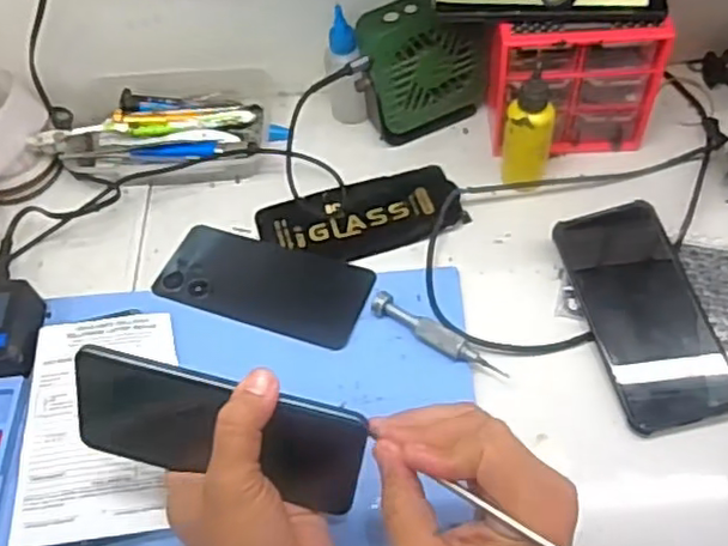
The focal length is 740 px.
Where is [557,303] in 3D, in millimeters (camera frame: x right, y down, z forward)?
(141, 22, 535)

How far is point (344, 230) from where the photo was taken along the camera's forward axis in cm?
59.3

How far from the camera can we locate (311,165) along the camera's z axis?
1.996 feet

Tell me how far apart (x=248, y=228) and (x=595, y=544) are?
346 mm

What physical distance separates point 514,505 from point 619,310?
231 mm

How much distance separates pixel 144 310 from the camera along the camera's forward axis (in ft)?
1.814

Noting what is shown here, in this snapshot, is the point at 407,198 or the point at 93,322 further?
the point at 407,198

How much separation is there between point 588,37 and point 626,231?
0.142 m

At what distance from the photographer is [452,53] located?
590 mm

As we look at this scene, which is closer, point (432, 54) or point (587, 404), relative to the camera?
point (587, 404)

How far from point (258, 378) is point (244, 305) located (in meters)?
0.174

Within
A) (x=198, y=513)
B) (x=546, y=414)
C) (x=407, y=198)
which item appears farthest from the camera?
(x=407, y=198)

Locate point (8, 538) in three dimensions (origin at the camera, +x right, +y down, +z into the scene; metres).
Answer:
(-0.217, 0.162, 0.459)

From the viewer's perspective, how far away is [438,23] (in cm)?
55.7

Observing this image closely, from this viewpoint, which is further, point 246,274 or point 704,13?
point 704,13

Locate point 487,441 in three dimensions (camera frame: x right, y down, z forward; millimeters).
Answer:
(56, 76, 332)

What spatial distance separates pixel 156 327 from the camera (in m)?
0.537

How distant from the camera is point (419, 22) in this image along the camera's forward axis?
1.839ft

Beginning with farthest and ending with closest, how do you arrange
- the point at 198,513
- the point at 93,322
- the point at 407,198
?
the point at 407,198 > the point at 93,322 > the point at 198,513

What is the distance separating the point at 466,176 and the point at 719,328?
23.2cm

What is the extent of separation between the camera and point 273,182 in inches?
24.57

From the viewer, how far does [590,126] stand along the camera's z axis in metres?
0.605

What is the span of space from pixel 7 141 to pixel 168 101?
5.27 inches
